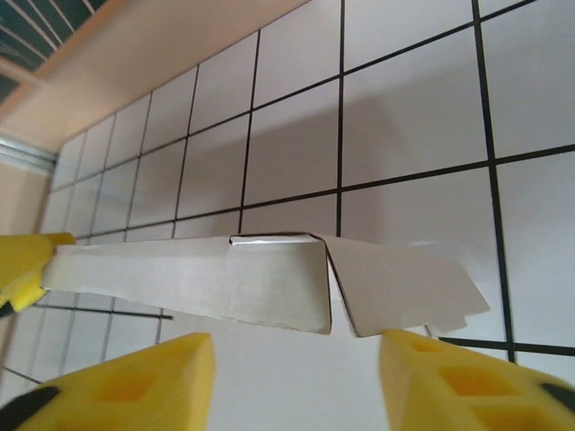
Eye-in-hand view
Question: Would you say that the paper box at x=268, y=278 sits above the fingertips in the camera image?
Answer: Yes

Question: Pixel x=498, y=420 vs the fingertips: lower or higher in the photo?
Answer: Lower

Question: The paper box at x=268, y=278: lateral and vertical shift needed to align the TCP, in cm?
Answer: Left: 0.8 cm, up: 0.7 cm

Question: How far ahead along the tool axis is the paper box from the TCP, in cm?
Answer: 2.2 cm

